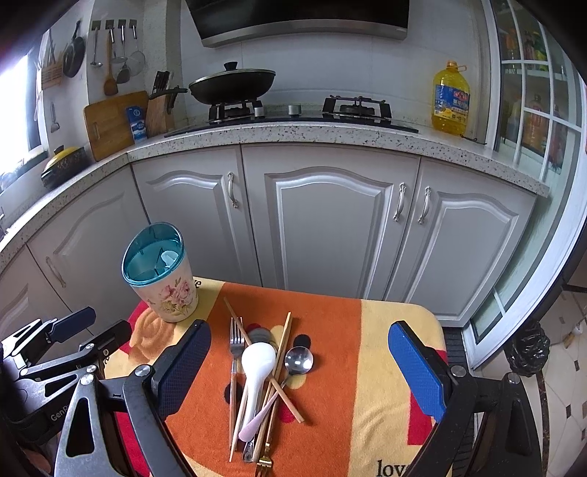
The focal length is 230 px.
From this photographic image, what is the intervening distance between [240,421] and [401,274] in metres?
0.621

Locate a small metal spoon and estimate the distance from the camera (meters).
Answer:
(299, 360), 0.292 meters

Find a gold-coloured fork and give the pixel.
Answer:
[264,466]

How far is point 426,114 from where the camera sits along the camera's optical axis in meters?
0.726

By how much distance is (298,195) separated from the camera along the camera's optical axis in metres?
0.571

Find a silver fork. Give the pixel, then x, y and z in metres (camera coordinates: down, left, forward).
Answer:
(234, 352), at (0.141, 0.093, 0.317)

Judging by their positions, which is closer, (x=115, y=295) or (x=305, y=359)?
(x=305, y=359)

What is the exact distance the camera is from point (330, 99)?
0.622 meters

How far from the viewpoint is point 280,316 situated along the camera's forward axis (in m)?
0.372

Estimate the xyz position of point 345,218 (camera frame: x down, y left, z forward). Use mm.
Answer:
(-110, -132, 586)

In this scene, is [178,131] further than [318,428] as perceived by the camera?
Yes

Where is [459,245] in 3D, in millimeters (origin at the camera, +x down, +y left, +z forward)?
(-45, -492, 548)

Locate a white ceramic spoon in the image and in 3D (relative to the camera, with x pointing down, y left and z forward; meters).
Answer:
[256,367], at (0.142, 0.052, 0.274)

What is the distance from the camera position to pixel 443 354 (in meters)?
0.286

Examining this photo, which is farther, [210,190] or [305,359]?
[210,190]

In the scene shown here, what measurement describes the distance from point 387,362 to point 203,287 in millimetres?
360

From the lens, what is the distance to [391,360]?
297mm

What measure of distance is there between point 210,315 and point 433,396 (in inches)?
14.77

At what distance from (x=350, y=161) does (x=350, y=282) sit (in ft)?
1.310

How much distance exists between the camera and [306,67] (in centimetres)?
72.8

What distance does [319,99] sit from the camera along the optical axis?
823 millimetres
